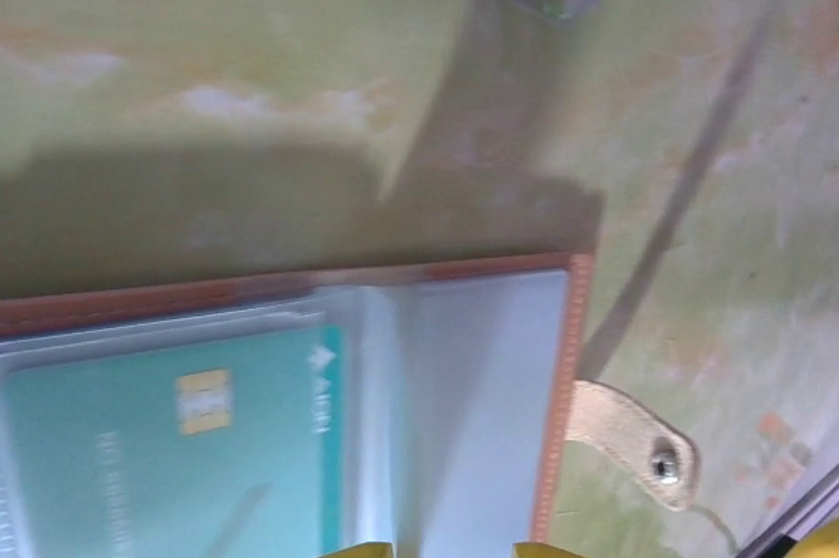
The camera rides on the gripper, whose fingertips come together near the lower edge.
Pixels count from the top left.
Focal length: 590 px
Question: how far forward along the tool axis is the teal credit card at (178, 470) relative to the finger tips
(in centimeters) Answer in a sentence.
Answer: For the fingertips to be even with the teal credit card at (178, 470), the arm must advance 0.7 centimetres.

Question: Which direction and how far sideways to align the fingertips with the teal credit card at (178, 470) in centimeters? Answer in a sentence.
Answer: The side-to-side move that centers the gripper on the teal credit card at (178, 470) is 4.7 centimetres to the left.

